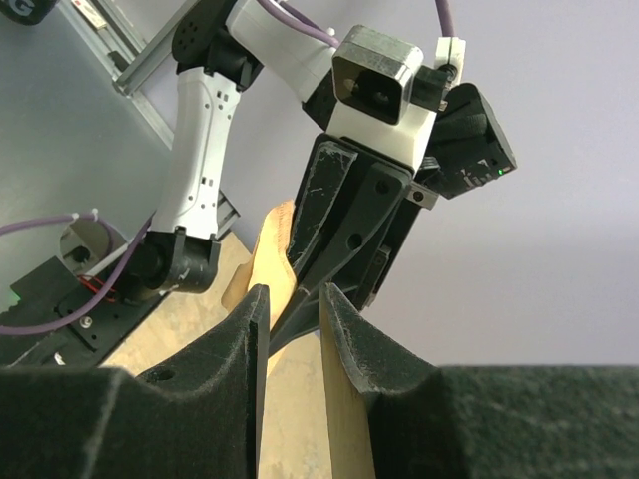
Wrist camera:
What's the depth to point x=431, y=312? Tell me briefly.
=> 80.9 cm from the camera.
How much farther into the scene does point x=227, y=225 lie than point x=597, y=224? Tell me briefly.
=> Around 13.3 cm deeper.
Which one is more distant from the lens: point x=396, y=334 or point x=32, y=51? Tell me briefly.
=> Point x=396, y=334 is farther.
What's the camera depth reading for point x=355, y=275? Tell me briefly.
=> That's 26.7 cm.
So how far away from us is point x=29, y=118 in this picture? Tell me briefly.
=> Around 55.7 cm.
